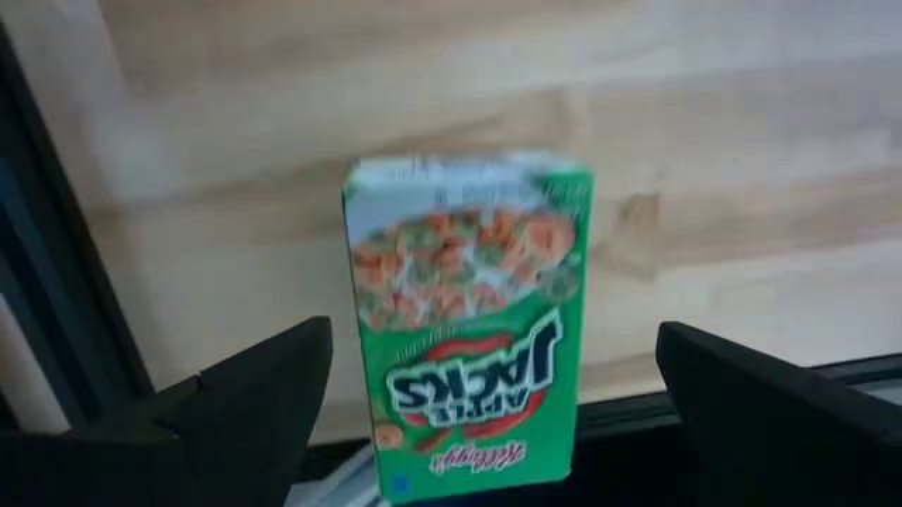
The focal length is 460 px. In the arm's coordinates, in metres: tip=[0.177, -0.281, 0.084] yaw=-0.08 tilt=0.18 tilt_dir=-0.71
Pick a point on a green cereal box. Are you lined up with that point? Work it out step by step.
Green cereal box: pixel (465, 324)
Going straight down, the gripper lands at: (470, 267)
Error right in the picture ≈ -0.001 m
Error up in the picture ≈ -0.019 m
Picture right, in the arm's axes = (cos(yaw), sin(yaw)) = (cos(-0.08), sin(-0.08)) = (0.997, -0.080)
Picture up, in the arm's axes = (-sin(yaw), cos(yaw)) = (0.080, 0.997)
Move = error right × picture right + error up × picture up = -0.001 × (0.997, -0.080) + (-0.019) × (0.080, 0.997) = (-0.003, -0.019) m
Target = tip + move = (0.177, -0.281) + (-0.003, -0.019) = (0.174, -0.300) m
Distance to move = √((-0.003)² + (-0.019)²) = 0.019 m
Lined up (within 0.02 m)? 0.019 < 0.02, so yes
